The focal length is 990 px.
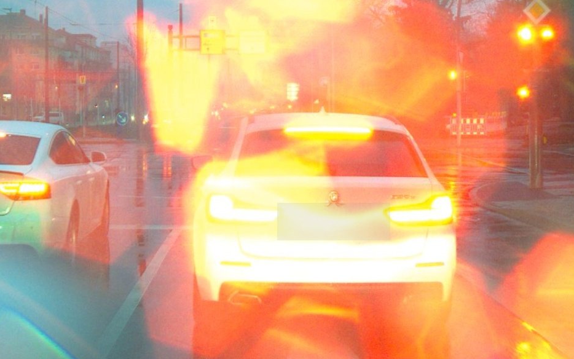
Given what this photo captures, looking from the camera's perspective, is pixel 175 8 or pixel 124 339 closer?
pixel 124 339

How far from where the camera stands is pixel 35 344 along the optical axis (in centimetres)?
854

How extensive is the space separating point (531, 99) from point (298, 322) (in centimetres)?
195

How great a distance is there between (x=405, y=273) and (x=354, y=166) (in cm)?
70

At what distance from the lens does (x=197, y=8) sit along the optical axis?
71758mm

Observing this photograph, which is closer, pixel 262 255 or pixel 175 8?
pixel 262 255

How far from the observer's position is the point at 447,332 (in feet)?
20.3

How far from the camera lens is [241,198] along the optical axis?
626cm

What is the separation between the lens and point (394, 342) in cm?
622

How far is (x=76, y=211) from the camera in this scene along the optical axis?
904 cm

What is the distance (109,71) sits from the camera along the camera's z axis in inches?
2044

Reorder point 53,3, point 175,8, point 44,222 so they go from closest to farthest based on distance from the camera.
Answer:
point 44,222, point 53,3, point 175,8

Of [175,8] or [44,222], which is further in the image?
[175,8]

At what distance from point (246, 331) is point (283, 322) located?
0.76 feet

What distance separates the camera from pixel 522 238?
20.1 feet

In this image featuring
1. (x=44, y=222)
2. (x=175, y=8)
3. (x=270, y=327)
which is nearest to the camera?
(x=270, y=327)

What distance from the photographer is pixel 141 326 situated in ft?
20.4

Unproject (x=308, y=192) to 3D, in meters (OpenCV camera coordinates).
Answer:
(0.13, 0.07, 6.20)

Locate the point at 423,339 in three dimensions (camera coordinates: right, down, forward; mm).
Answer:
(843, 937, 6182)

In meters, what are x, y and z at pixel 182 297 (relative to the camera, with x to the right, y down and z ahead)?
(-0.64, 0.68, 6.11)

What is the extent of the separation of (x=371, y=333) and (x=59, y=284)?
137 inches

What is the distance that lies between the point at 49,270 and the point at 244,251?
3.07 m

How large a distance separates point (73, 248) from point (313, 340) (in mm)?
3268
